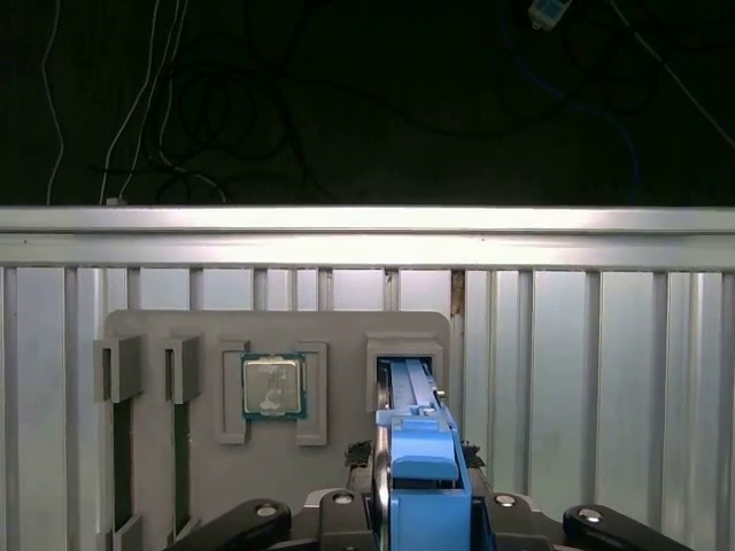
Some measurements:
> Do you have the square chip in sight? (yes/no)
Yes.
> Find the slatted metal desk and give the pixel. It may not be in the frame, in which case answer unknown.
(574, 367)
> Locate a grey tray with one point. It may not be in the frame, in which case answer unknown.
(333, 331)
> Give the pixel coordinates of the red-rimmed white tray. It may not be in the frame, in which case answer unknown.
unknown
